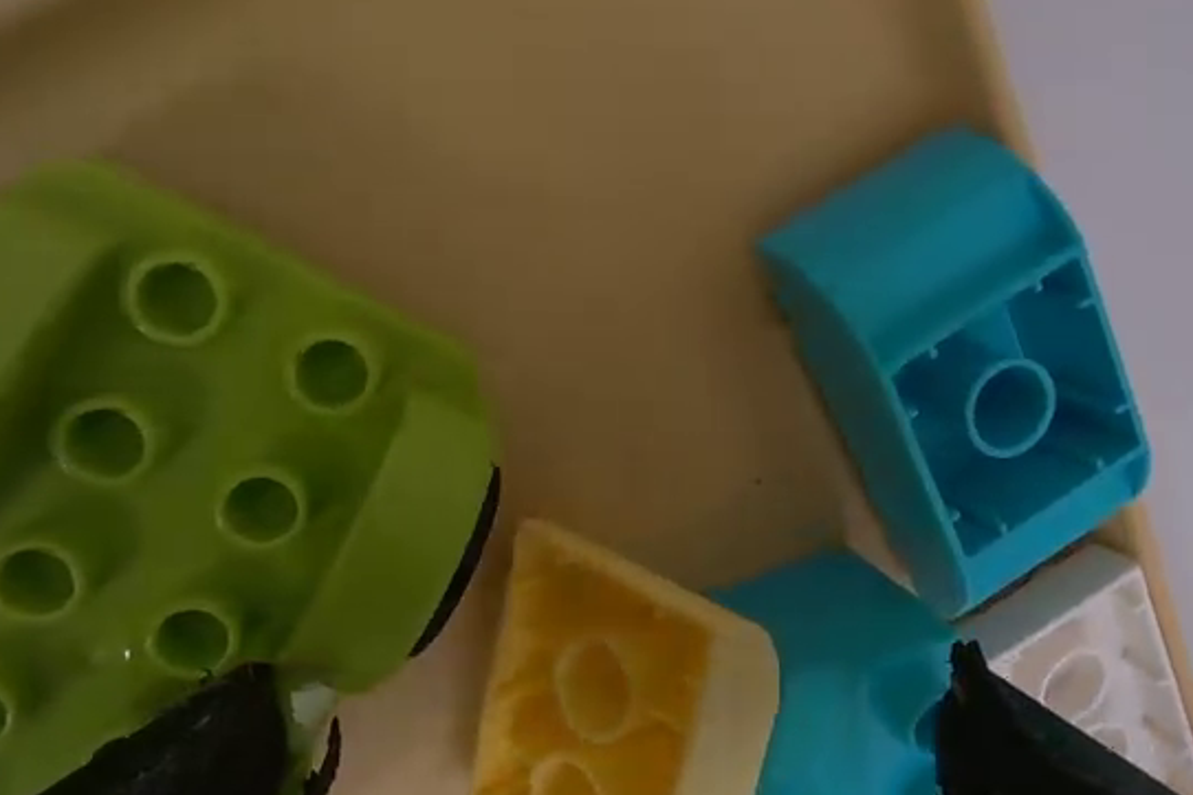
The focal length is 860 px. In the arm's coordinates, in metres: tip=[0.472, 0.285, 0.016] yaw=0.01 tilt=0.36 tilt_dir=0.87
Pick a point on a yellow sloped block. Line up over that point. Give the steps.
Yellow sloped block: pixel (617, 714)
Going straight down, the gripper lands at: (581, 662)
Error right in the picture ≈ 0.004 m
Error up in the picture ≈ -0.006 m
Picture right, in the arm's axes = (cos(yaw), sin(yaw)) = (cos(0.01), sin(0.01)) = (1.000, 0.010)
Picture up, in the arm's axes = (-sin(yaw), cos(yaw)) = (-0.010, 1.000)
Move = error right × picture right + error up × picture up = 0.004 × (1.000, 0.010) + (-0.006) × (-0.010, 1.000) = (0.004, -0.006) m
Goal = tip + move = (0.472, 0.285) + (0.004, -0.006) = (0.476, 0.279) m
Length of the move = √(0.004² + (-0.006)²) = 0.007 m
Lined up already (within 0.02 m)? 0.007 < 0.02, so yes
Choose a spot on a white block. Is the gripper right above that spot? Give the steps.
White block: pixel (1101, 672)
Going straight down, the gripper lands at: (581, 662)
Error right in the picture ≈ 0.089 m
Error up in the picture ≈ -0.018 m
Picture right, in the arm's axes = (cos(yaw), sin(yaw)) = (cos(0.01), sin(0.01)) = (1.000, 0.010)
Picture up, in the arm's axes = (-sin(yaw), cos(yaw)) = (-0.010, 1.000)
Move = error right × picture right + error up × picture up = 0.089 × (1.000, 0.010) + (-0.018) × (-0.010, 1.000) = (0.089, -0.017) m
Goal = tip + move = (0.472, 0.285) + (0.089, -0.017) = (0.561, 0.268) m
Length of the move = √(0.089² + (-0.017)²) = 0.091 m
Lined up (within 0.02 m)? 0.091 ≥ 0.02, so no
